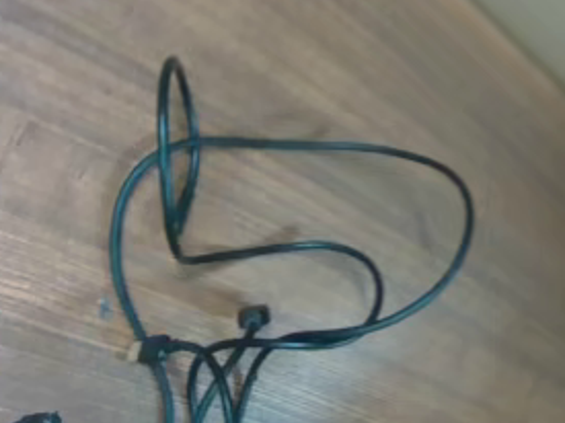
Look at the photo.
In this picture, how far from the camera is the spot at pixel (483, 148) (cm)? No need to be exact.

It's roughly 59 centimeters from the lens.

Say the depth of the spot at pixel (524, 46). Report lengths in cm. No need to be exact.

Roughly 63 centimeters from the viewpoint.

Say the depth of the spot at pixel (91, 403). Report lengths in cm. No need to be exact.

It's roughly 40 centimeters from the lens.

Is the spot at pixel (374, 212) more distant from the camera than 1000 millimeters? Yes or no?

No.

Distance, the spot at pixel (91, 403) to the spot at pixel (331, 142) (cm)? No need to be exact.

Estimated: 24 centimeters.

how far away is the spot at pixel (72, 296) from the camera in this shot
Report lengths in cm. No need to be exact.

Around 40 centimeters.

